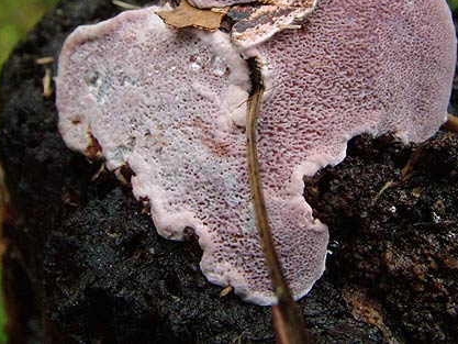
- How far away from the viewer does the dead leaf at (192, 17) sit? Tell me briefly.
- 134 mm.
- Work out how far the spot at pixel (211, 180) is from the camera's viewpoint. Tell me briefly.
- Around 126 mm.
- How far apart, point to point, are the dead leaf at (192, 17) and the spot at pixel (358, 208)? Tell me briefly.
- 42 mm
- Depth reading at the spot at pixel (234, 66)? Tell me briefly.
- Maybe 129 mm.
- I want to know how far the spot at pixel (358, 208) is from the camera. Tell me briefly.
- Looks like 129 mm.
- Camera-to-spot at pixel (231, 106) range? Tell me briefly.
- 128 mm.
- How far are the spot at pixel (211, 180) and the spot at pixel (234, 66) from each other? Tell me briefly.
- approx 19 mm
